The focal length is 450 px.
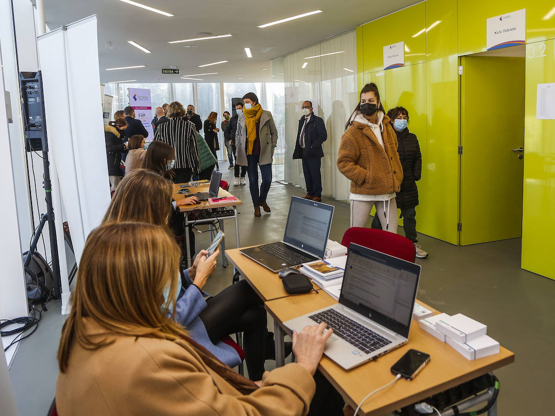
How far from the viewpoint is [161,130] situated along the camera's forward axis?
561 cm

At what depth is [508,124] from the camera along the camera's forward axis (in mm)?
5142

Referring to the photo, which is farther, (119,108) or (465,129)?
(119,108)

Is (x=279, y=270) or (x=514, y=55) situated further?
(x=514, y=55)

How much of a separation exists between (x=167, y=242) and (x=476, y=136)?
4584 mm

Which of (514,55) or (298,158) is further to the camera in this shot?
(298,158)

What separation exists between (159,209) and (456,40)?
13.1 feet

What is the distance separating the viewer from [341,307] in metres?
1.82

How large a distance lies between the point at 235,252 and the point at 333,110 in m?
5.56

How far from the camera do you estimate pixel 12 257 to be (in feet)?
11.1

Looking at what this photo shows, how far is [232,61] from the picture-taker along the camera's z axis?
1058 centimetres

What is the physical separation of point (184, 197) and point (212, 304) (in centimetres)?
238

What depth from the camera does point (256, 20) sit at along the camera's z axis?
6383 mm

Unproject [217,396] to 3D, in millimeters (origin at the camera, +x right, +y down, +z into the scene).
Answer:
(-149, 469, 1128)

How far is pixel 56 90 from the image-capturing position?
3.41 m

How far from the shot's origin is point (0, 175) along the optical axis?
130 inches

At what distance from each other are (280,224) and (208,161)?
1334 mm

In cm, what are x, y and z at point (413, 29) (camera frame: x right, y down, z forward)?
(164, -215, 544)

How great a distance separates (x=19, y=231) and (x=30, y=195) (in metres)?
0.68

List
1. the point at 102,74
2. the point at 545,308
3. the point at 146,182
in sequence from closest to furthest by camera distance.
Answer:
1. the point at 146,182
2. the point at 545,308
3. the point at 102,74

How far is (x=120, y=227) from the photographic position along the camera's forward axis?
122 centimetres

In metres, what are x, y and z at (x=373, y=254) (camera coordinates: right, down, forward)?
(0.36, 0.17, 1.69)

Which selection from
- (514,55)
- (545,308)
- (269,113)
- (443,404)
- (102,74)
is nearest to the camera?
(443,404)
